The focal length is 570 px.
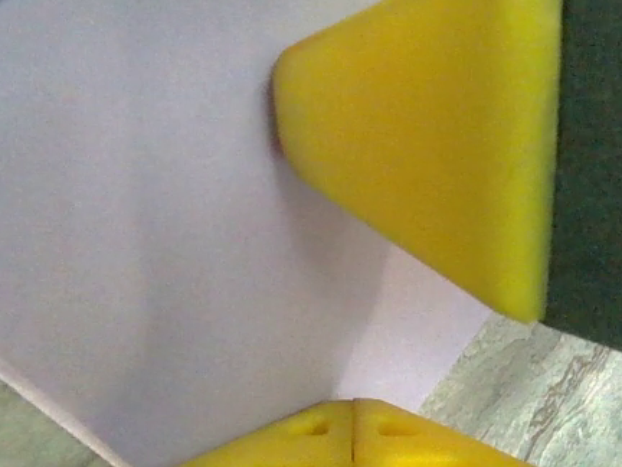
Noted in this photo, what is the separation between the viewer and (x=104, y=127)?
0.207ft

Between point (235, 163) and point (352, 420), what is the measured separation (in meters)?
0.040

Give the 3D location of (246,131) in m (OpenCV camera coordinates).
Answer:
(-0.008, -0.013, 0.074)

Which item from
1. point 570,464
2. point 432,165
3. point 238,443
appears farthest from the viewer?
point 570,464

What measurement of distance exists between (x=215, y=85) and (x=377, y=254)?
0.040 m

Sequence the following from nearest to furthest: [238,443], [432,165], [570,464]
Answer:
[432,165]
[238,443]
[570,464]

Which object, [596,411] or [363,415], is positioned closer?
[363,415]

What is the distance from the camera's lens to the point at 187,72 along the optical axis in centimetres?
6.8

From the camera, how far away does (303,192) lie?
0.082 meters

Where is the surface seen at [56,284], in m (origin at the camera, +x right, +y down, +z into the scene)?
(-0.028, 0.006, 0.064)

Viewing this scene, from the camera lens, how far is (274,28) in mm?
73

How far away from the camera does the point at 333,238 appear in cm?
8.8

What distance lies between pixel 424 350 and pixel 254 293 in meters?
0.044

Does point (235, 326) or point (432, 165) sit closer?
point (432, 165)

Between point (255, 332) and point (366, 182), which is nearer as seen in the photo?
point (366, 182)

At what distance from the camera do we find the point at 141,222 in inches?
2.69

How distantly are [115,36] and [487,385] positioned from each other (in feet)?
0.349

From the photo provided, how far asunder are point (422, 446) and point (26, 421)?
0.048m

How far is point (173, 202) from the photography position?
70 millimetres

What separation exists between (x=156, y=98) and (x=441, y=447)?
0.183ft

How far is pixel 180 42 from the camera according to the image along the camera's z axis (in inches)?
2.60

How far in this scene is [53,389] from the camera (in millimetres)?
67

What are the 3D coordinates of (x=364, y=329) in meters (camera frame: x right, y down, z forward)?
(0.009, 0.016, 0.098)
